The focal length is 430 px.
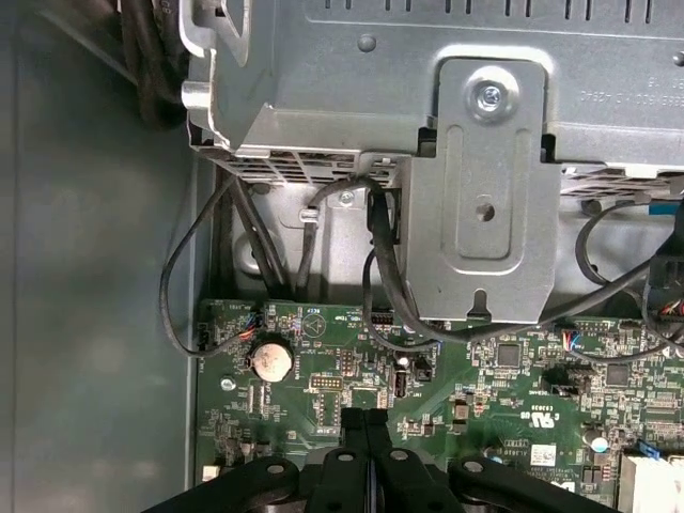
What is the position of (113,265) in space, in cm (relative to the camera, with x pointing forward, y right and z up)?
(14.2, -7.6, -0.1)

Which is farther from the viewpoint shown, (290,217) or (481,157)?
(290,217)

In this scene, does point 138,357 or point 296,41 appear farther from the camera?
point 138,357

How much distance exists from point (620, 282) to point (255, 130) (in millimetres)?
180

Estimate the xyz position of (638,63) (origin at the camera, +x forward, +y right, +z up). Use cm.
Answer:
(13.3, 9.5, 6.3)

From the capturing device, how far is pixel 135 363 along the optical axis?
0.526ft

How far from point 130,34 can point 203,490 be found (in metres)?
0.119

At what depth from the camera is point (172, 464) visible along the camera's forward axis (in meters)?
0.202

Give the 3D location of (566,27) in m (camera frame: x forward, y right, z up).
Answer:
(0.133, 0.072, 0.074)

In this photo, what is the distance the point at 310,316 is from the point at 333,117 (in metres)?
0.114

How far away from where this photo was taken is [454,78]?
0.438 feet

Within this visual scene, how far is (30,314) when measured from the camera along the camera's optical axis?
103 millimetres

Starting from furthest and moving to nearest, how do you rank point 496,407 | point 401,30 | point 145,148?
point 496,407, point 145,148, point 401,30

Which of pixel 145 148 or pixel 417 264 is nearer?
pixel 417 264

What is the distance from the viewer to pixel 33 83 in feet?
0.333

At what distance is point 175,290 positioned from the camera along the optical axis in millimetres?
195

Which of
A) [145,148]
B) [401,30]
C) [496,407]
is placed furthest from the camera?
[496,407]

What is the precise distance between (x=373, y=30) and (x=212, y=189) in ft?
0.395

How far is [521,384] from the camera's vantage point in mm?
222

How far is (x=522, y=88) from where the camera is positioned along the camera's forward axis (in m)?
0.134

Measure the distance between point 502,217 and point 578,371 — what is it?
0.427ft

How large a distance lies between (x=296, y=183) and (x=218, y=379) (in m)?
0.112

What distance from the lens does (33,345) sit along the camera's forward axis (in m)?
0.105
